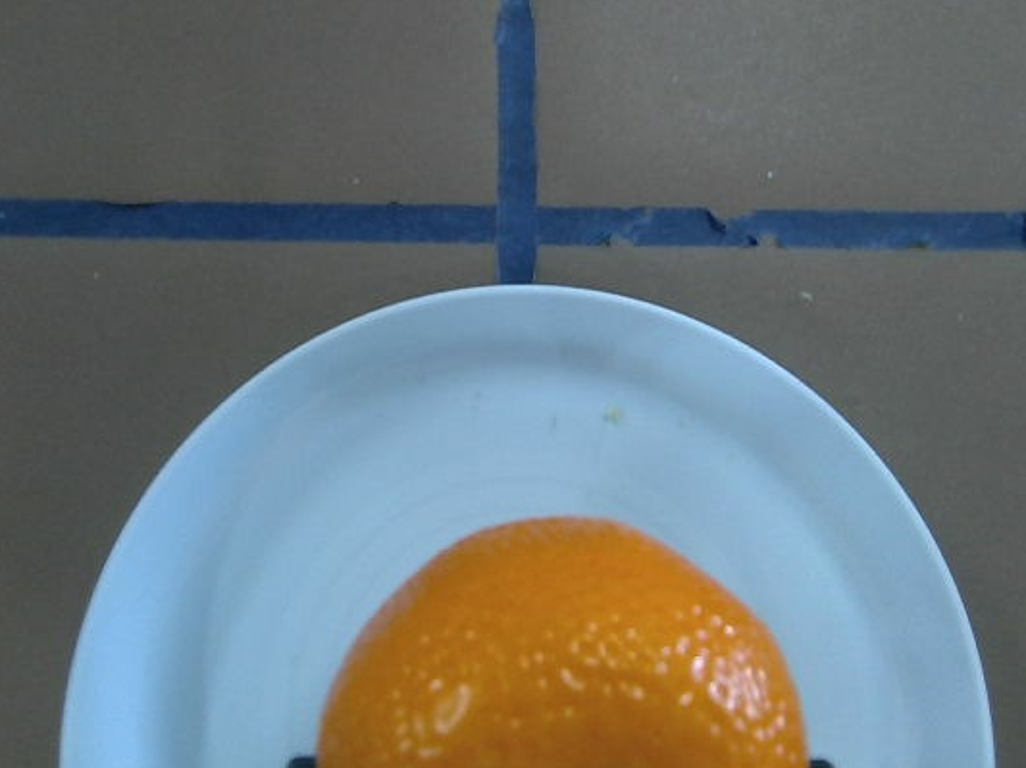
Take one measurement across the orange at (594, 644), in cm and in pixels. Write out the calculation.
Physical span ≈ 8.3 cm
Edge pixels: (355, 644), (776, 644)
Apparent span = 776 - 355 = 421 px
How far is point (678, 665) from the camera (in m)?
0.154
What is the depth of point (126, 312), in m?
0.213
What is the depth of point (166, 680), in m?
0.192
